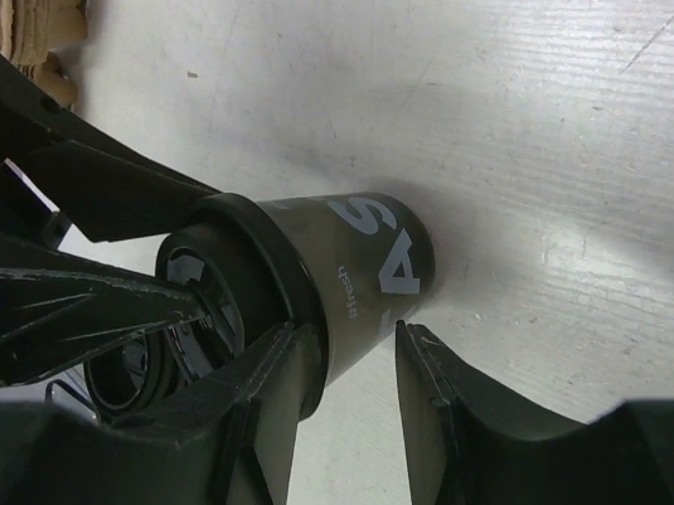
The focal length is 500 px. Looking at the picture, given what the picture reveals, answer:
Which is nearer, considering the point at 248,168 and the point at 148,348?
the point at 248,168

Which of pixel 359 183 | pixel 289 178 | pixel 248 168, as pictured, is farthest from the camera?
pixel 248 168

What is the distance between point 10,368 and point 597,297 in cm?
21.8

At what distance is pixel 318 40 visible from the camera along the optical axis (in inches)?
9.71

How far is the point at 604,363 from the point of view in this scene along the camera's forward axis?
0.19 metres

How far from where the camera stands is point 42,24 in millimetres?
359

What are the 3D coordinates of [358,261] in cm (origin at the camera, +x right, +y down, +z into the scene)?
(0.8, 0.3, 17.6)

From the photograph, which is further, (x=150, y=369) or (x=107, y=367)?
(x=107, y=367)

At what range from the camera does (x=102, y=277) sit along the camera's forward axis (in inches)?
6.39

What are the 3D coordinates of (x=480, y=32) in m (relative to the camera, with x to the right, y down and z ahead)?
(0.056, -0.086, 0.190)

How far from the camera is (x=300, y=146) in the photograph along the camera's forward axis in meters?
0.27

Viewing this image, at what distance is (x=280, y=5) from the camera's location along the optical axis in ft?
0.85

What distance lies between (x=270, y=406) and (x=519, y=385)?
0.16 m

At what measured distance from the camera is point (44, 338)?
18.2cm

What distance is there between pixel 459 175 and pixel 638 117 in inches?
2.79

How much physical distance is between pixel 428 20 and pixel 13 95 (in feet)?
0.54

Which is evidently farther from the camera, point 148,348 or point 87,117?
point 87,117

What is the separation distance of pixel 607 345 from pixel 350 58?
0.17m

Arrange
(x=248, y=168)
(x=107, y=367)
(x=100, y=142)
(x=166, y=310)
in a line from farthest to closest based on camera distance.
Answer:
(x=107, y=367), (x=248, y=168), (x=100, y=142), (x=166, y=310)

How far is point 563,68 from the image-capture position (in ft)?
0.57

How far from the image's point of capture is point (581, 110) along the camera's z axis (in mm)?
172

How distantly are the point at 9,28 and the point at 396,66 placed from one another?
29.7cm

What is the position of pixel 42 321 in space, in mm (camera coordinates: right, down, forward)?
(-101, 24, 172)
